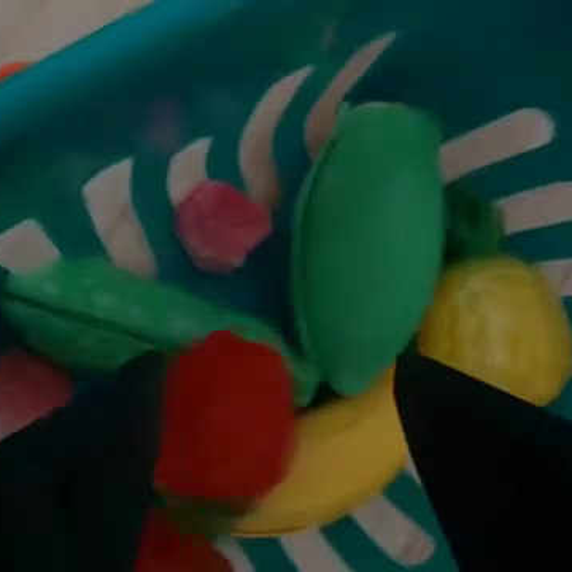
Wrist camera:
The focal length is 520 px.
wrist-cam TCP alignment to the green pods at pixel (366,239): 1 inch to the right, 1 inch up
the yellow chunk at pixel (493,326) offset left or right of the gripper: 3 inches to the right
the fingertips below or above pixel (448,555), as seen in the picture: above
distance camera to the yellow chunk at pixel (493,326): 6 inches
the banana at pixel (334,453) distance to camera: 6 inches
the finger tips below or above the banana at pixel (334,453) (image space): above
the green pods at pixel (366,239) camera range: 6 inches
